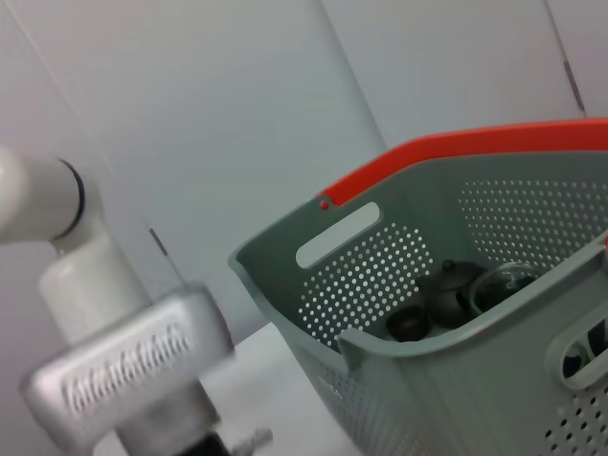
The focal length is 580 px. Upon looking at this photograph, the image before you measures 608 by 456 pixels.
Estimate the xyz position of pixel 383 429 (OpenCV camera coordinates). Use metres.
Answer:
(0.052, 0.131, 0.379)

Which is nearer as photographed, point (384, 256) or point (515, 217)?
point (515, 217)

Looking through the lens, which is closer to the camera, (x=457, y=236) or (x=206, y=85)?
(x=457, y=236)

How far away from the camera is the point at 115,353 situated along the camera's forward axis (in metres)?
0.339

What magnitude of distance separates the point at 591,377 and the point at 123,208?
25.10 inches

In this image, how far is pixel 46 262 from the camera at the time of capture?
2.518ft

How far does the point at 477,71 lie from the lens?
1.964ft

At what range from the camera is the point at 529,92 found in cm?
55.1

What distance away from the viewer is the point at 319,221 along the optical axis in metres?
0.597

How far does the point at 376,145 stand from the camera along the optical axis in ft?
2.919

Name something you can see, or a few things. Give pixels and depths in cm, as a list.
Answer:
- bin (457, 315): 56.3 cm

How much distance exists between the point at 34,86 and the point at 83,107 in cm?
6.0

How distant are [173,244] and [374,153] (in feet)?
1.089

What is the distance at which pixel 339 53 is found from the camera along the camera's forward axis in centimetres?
83.3

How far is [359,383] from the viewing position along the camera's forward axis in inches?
13.95

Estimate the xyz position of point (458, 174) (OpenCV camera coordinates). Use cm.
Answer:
(15.3, -5.3, 57.5)

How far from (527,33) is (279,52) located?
382mm

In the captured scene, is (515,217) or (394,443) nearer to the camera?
(394,443)
